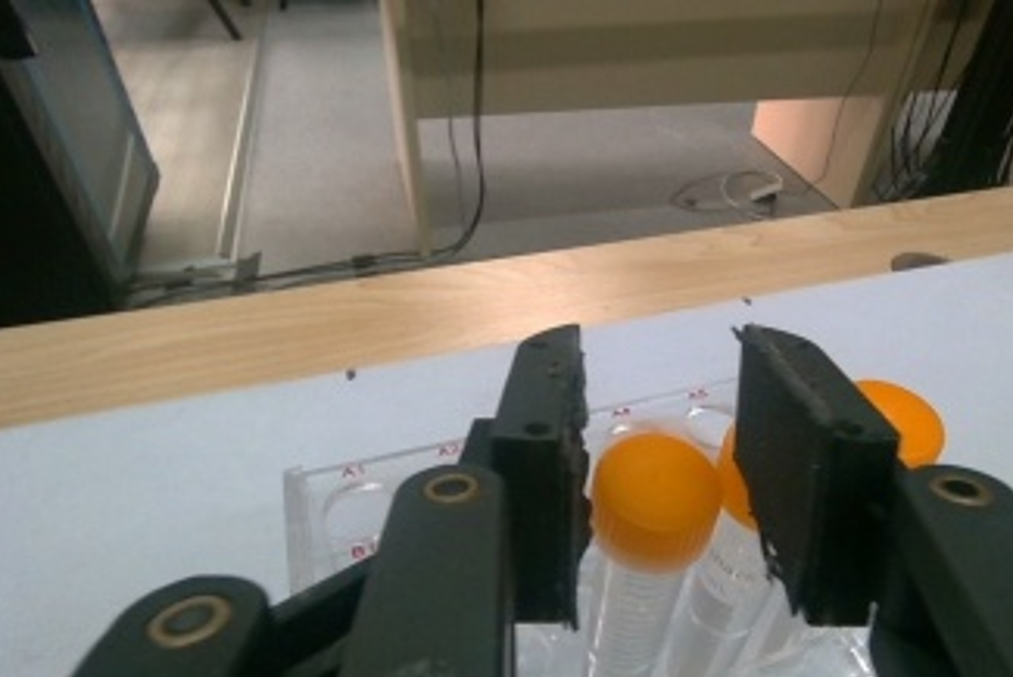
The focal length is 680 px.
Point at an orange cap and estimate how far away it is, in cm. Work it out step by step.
Pixel: (652, 478)
Endpoints: (656, 435), (656, 569)
Apparent span = 569 − 435 = 134 px
Actual span ≈ 1.9 cm
Depth = focal length × actual span ÷ apparent span = 680 × 1.9 ÷ 134 = 9.6 cm
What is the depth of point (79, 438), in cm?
26.2
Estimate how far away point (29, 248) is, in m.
1.073
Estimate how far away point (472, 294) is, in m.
0.380
